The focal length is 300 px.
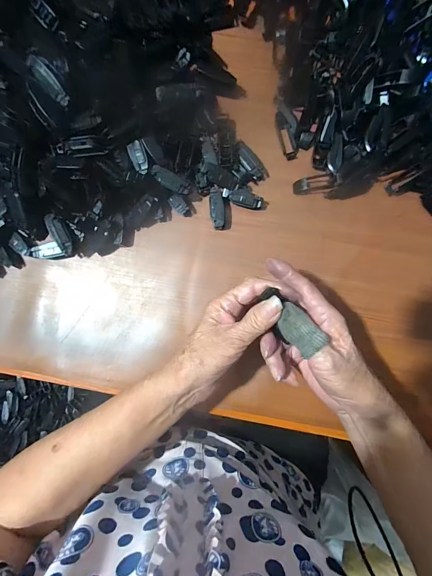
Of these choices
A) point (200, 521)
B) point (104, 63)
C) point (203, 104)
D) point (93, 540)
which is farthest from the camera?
point (203, 104)

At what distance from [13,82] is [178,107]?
0.539 ft

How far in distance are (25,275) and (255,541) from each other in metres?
0.384

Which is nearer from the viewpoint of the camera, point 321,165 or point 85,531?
point 85,531

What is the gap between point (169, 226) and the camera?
0.374m

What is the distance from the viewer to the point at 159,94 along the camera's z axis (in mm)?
334

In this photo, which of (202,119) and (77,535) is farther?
(202,119)

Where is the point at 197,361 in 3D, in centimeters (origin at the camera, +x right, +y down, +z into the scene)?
(-1.5, 6.1, 24.6)

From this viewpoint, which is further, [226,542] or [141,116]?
[141,116]

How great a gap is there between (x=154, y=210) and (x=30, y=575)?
0.338 m

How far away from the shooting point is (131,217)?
0.356 m

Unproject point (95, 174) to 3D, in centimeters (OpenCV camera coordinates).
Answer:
(-12.9, -12.1, 31.7)

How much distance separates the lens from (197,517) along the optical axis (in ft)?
0.895

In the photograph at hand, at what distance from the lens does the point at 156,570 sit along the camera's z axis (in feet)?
0.673

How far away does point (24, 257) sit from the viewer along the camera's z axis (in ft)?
1.226

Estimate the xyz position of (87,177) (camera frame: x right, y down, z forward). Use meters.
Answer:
(-0.136, -0.118, 0.317)

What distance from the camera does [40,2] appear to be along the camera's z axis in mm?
295

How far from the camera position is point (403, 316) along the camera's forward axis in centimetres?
36.6

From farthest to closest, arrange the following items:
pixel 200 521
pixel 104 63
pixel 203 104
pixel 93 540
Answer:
pixel 203 104 > pixel 104 63 > pixel 200 521 > pixel 93 540

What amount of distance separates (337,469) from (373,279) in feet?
0.980

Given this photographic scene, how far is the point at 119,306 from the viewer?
371mm

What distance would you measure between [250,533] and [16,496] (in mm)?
204

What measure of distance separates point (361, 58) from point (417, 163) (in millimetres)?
135
